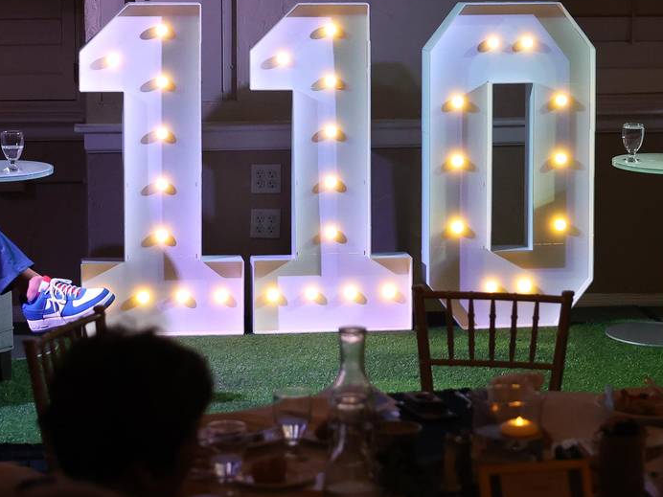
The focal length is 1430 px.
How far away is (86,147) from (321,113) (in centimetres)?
99

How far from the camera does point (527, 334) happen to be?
5660mm

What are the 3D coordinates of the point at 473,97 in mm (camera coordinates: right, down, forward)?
(517, -551, 5205)

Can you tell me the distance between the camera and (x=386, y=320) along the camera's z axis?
17.4 feet

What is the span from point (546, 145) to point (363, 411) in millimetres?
3203

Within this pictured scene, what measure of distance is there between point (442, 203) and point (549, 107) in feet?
1.73

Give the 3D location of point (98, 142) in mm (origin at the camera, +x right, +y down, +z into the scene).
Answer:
(-898, -410, 5512)

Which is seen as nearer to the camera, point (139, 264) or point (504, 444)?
point (504, 444)

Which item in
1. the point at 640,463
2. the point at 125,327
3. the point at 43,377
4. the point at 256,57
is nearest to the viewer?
the point at 125,327

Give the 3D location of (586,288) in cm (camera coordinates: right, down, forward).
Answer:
(99, 16, 556)

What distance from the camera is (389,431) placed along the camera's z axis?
7.61 ft

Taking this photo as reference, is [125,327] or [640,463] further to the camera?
[640,463]

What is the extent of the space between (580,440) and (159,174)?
9.52ft

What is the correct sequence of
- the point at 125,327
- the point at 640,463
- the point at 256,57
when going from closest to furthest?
the point at 125,327, the point at 640,463, the point at 256,57

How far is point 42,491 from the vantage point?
1261 mm

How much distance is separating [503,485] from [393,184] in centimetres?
387

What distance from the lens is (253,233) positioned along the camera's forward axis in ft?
18.9

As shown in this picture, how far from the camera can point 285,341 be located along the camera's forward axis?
18.0 ft

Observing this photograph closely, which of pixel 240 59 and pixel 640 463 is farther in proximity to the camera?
pixel 240 59

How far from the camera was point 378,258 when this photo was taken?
5.26 m

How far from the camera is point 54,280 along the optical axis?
4708 millimetres

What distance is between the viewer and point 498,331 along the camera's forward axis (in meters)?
5.58

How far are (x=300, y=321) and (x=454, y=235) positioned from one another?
2.13ft
